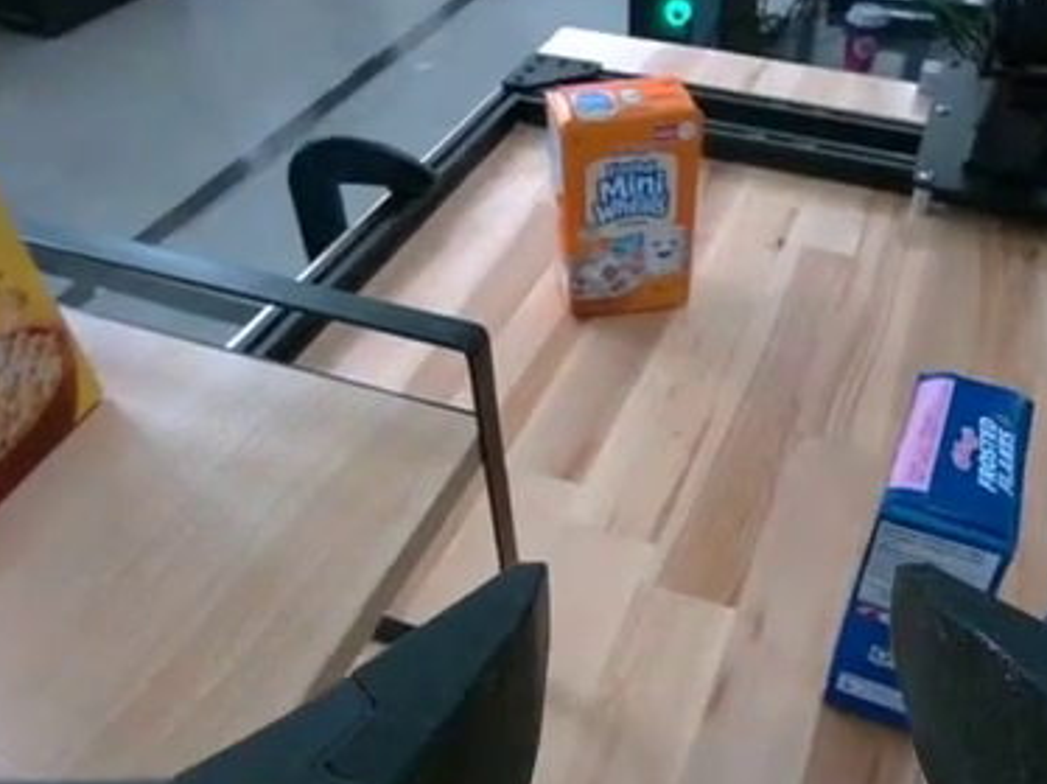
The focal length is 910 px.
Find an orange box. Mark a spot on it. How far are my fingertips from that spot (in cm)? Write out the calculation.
Where the fingertips would meet: at (733, 609), depth ≈ 11.0 cm
Orange box: at (628, 124), depth ≈ 46.0 cm
Ahead = object depth − fingertip depth = 46.0 − 11.0 = 35.0 cm
Right of the fingertips ≈ -2.1 cm
Down from the fingertips ≈ -18.5 cm
Total distance = √(ahead² + right² + down²) = √(35.0² + (-2.1)² + (-18.5)²) = 39.6 cm
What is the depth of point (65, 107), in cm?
261.1
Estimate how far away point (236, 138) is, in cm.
250.2
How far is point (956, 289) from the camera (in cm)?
56.9
